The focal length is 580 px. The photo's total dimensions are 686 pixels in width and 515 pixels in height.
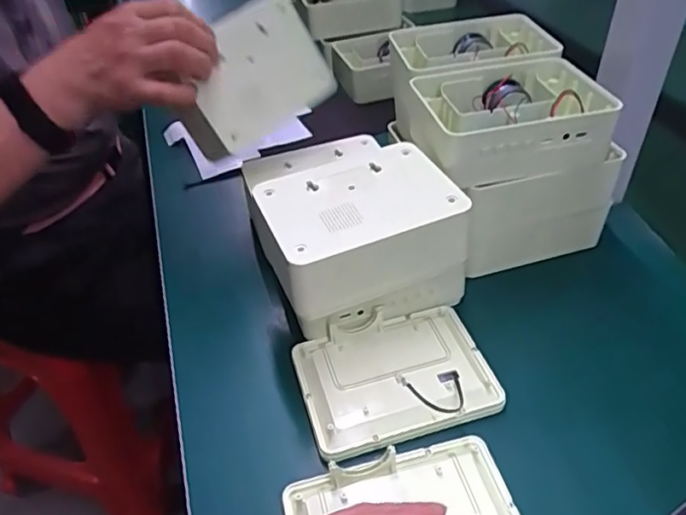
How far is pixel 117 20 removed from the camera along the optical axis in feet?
1.472

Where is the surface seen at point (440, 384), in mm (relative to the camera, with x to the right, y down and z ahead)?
(69, 90, 409)

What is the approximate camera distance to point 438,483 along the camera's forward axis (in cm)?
35.4

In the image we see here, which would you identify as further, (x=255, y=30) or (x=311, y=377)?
(x=255, y=30)

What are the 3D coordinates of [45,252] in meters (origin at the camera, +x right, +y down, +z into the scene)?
(-0.366, -0.006, 0.710)

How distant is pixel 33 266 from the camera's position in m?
0.725

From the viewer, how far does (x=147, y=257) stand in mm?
711

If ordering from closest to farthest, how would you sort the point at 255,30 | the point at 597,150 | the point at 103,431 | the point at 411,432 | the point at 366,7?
the point at 411,432 < the point at 597,150 < the point at 255,30 < the point at 366,7 < the point at 103,431

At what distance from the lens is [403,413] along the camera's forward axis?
1.285 ft

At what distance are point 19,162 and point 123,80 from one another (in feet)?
0.363

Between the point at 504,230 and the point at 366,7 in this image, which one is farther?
the point at 366,7

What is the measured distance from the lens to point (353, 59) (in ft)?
2.516

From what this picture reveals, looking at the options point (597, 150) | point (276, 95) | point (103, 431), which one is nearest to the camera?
point (597, 150)

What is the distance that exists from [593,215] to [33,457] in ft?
3.258

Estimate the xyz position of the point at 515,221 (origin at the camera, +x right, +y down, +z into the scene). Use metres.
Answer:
(0.142, -0.030, 0.475)

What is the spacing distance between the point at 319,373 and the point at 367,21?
0.576 meters

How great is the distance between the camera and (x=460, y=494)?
1.144 ft

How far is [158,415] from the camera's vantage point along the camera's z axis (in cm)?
136.8

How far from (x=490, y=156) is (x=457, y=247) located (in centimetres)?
7.3

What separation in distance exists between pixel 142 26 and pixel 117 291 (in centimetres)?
38.8

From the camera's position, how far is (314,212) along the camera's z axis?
0.409m

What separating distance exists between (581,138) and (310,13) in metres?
0.472
